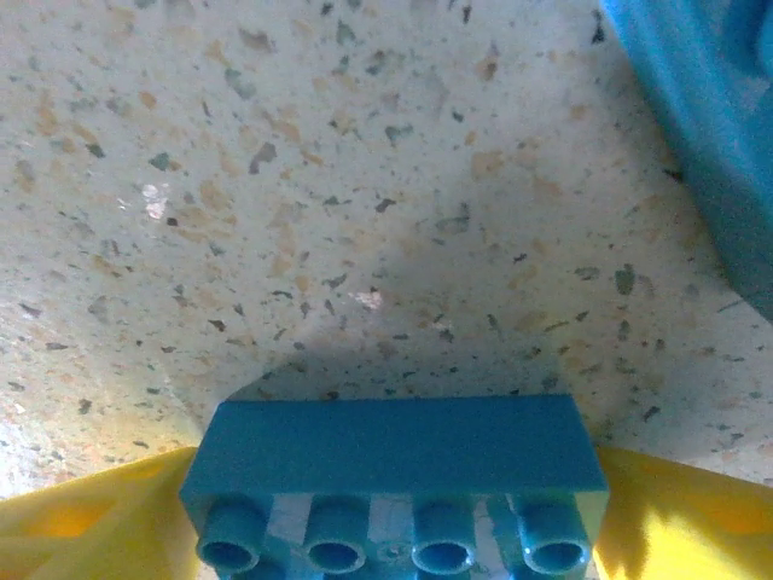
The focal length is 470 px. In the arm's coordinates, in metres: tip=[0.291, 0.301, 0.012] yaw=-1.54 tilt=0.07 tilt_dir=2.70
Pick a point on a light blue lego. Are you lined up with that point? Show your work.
Light blue lego: pixel (428, 488)
Where the gripper would land: (395, 470)
Error right in the image ≈ 0.006 m
Error up in the image ≈ 0.018 m, ignoring height (the point only appears below the landing spot because of the viewpoint)
Image right, in the arm's axes = (cos(yaw), sin(yaw)) = (cos(-1.54), sin(-1.54)) = (0.031, -1.000)
Image up, in the arm's axes = (-sin(yaw), cos(yaw)) = (1.000, 0.031)
Move = error right × image right + error up × image up = 0.006 × (0.031, -1.000) + 0.018 × (1.000, 0.031) = (0.018, -0.005) m
New position = tip + move = (0.291, 0.301) + (0.018, -0.005) = (0.309, 0.296) m
Length of the move = √(0.018² + (-0.005)²) = 0.019 m
Lined up (within 0.02 m)? 0.019 < 0.02, so yes
